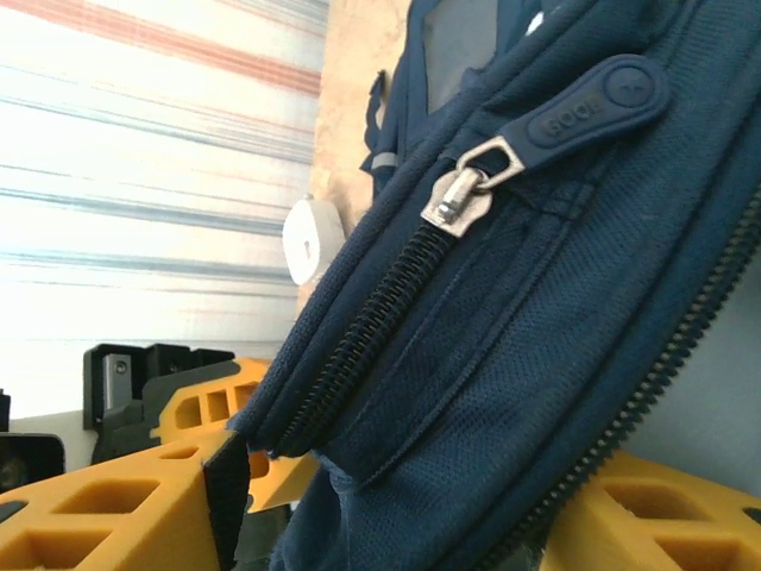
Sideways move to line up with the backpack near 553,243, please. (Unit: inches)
Right 1.0 inches
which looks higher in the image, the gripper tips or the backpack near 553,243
The backpack near 553,243
